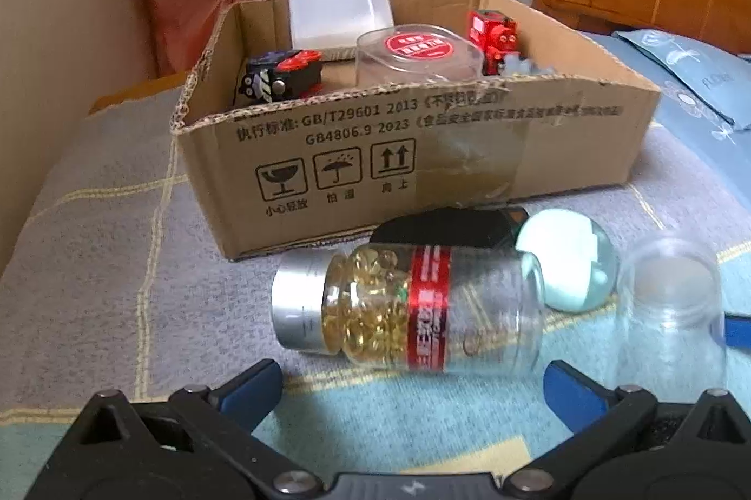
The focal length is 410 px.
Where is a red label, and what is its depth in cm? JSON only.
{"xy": [431, 262], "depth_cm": 13.5}
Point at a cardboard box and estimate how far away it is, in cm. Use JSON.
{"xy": [347, 159], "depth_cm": 16.3}
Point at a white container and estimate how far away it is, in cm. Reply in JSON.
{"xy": [331, 18], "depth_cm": 27.8}
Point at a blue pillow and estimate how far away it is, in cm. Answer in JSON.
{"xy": [716, 77], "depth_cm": 66.7}
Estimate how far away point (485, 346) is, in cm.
12.8
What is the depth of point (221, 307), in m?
0.169
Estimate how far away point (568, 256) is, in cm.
17.4
